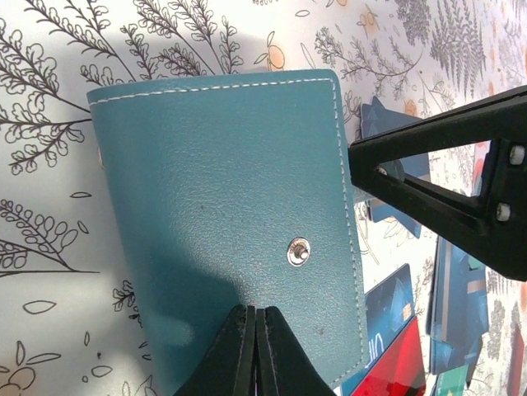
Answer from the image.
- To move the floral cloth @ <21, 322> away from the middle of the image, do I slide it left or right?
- Left
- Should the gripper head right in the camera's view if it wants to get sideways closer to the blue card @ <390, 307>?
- Yes
